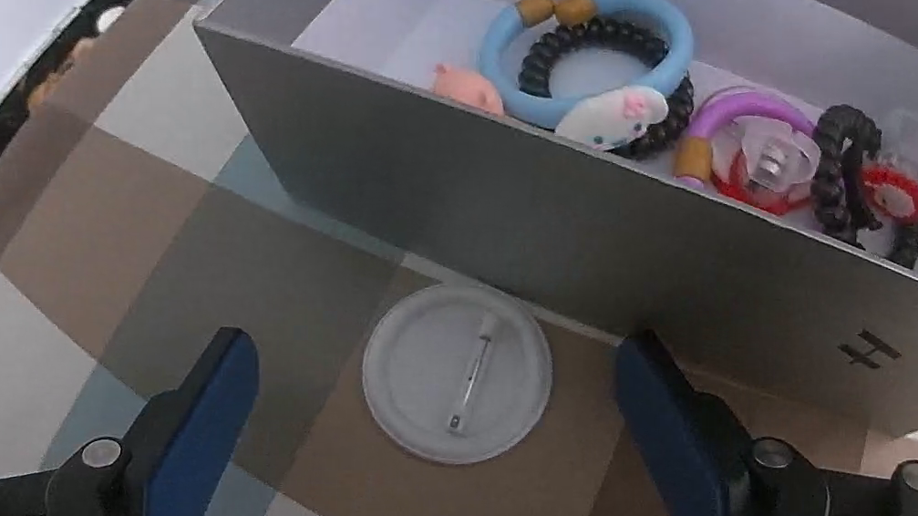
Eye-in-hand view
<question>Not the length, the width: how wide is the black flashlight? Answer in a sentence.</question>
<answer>The camera can't see the black flashlight from here.</answer>
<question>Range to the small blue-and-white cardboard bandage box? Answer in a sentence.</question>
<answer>I can't spot any small blue-and-white cardboard bandage box.</answer>
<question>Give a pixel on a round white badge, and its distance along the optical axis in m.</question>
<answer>(457, 376), 0.119 meters</answer>
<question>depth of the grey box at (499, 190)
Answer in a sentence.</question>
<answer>I'd estimate 0.093 meters.</answer>
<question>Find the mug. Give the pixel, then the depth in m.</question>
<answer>I don't see a mug.</answer>
